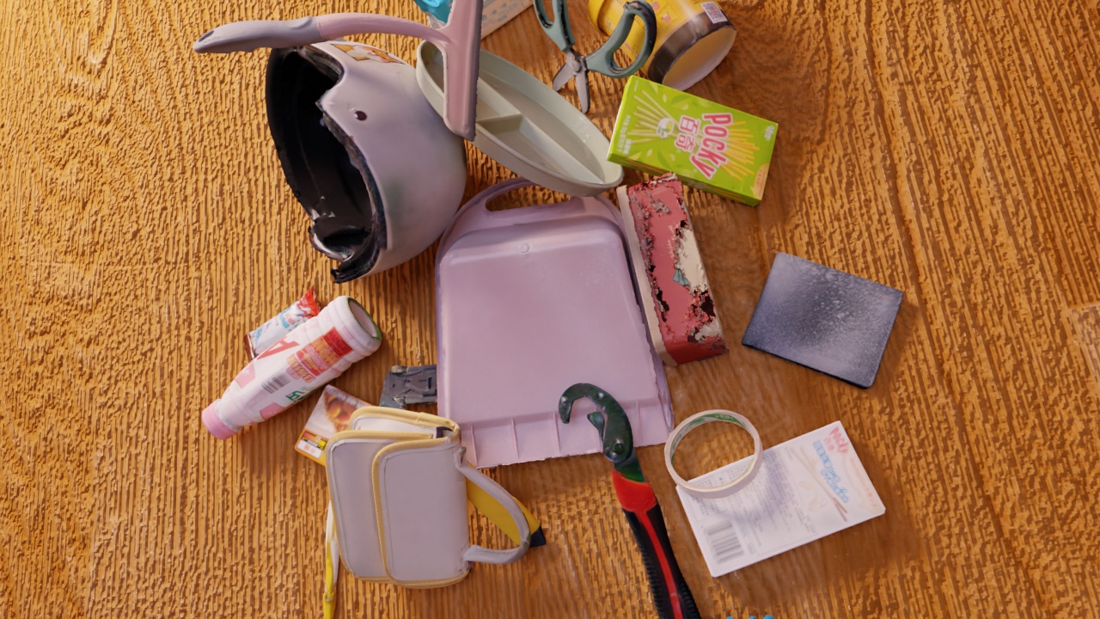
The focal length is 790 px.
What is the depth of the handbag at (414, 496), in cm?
70.7
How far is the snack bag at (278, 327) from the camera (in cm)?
85.9
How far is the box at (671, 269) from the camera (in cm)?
73.5
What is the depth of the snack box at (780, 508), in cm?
69.1
